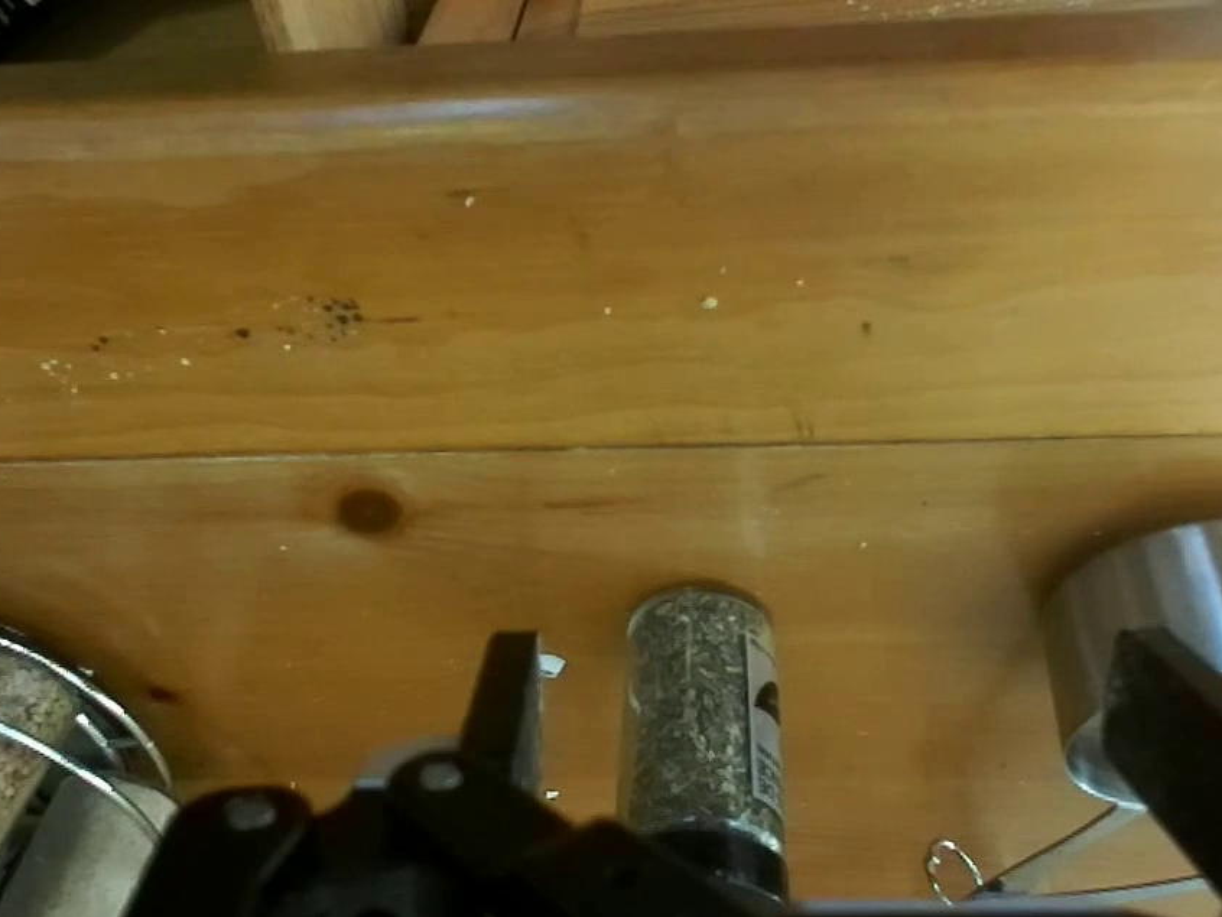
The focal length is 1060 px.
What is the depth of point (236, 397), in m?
0.257
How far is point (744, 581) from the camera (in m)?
0.297
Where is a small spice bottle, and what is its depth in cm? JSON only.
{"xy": [699, 767], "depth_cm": 25.9}
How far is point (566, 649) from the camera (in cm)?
32.2
